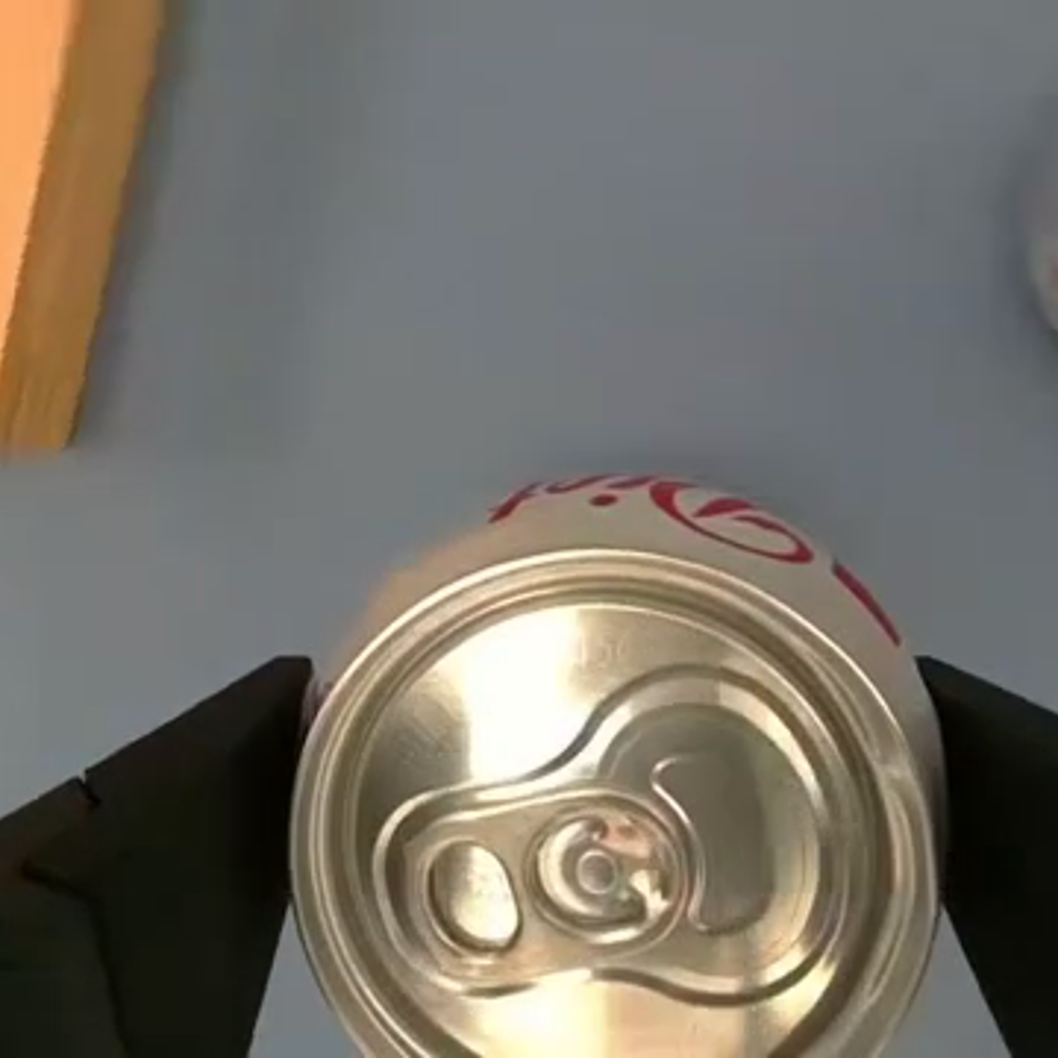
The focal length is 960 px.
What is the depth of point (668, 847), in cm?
8.4
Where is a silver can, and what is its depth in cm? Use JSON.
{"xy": [612, 809], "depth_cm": 8.4}
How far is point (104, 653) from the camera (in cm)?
21.4
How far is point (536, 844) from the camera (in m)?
0.084
